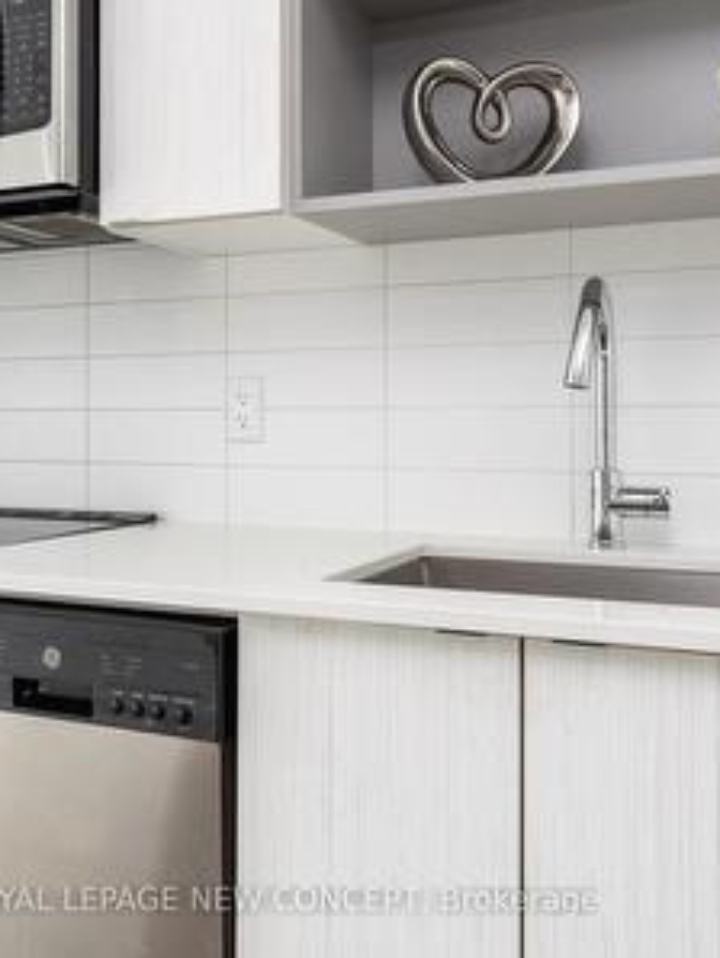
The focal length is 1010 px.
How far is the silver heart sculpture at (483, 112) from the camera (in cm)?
157.2
